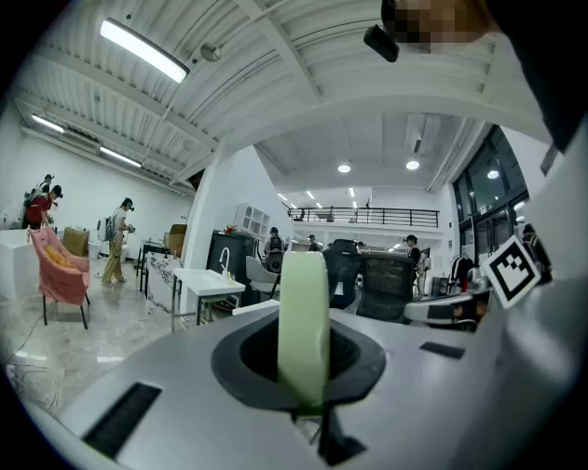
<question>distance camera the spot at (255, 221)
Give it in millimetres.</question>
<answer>3528 millimetres</answer>
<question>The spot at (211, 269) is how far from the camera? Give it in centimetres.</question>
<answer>176.5 centimetres</answer>
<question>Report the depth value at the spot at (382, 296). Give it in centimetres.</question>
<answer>107.9 centimetres</answer>
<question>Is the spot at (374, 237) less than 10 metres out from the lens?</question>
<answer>Yes</answer>
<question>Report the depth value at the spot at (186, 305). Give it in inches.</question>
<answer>58.2 inches</answer>
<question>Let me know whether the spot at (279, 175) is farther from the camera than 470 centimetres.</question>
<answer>Yes</answer>
